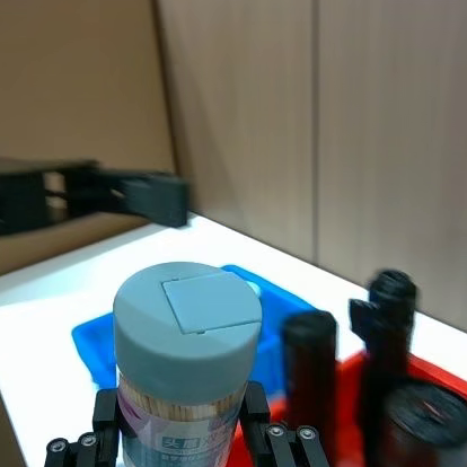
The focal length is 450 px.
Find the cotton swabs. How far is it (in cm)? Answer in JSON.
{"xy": [186, 364], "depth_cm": 12.1}
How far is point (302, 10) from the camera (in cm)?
56.7
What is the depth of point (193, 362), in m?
0.121
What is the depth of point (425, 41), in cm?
45.4
